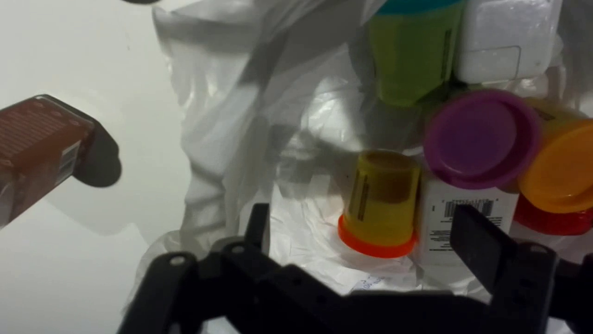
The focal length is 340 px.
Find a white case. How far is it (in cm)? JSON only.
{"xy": [507, 41], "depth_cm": 16.3}
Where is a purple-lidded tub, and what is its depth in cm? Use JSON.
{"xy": [482, 139], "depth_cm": 16.3}
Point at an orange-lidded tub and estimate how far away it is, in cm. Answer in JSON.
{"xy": [562, 167], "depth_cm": 16.5}
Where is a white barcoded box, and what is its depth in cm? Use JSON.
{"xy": [436, 223], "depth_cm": 21.1}
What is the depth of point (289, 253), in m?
0.268
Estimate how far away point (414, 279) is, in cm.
26.4
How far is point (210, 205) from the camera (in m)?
0.136
